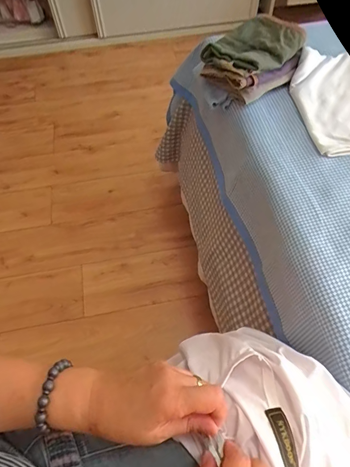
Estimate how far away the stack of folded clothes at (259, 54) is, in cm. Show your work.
Edges: (209, 81), (303, 29)
True size: about 18.5 cm
Apparent size = sqrt((303 - 209)^2 + (81 - 29)^2) = 107 px
Focal length: about 330 px
Distance = focal length * true size / apparent size = 330 * 18.5 / 107 = 57.1 cm
